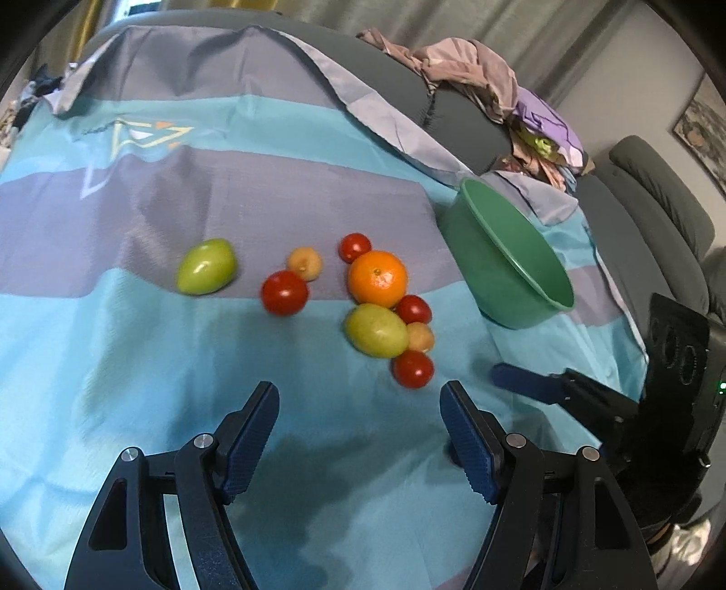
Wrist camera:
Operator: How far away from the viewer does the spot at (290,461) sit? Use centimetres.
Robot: It's about 13 cm away.
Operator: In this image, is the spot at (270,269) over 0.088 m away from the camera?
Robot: yes
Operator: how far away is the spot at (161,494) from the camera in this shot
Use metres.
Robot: Looks like 0.06 m.
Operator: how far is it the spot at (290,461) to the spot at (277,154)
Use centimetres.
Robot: Around 28 cm, point to point.
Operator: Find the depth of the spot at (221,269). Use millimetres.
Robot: Close to 161 mm.
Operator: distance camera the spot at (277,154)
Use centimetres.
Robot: Somewhere near 25 cm.
